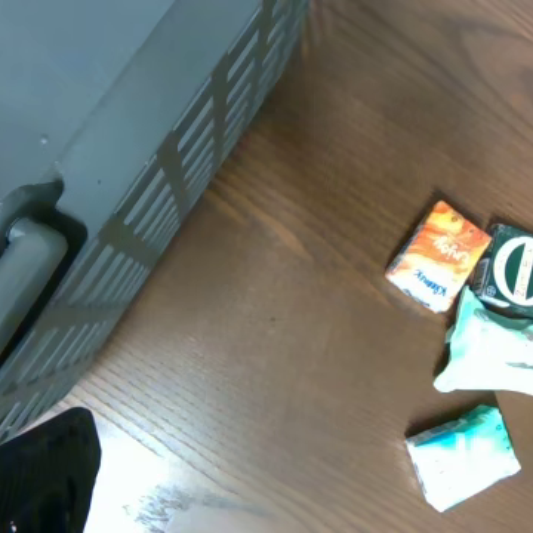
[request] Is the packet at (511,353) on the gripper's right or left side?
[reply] right
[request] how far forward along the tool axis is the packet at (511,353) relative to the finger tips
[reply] 0.229 m
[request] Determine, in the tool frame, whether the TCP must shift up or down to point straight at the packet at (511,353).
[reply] down
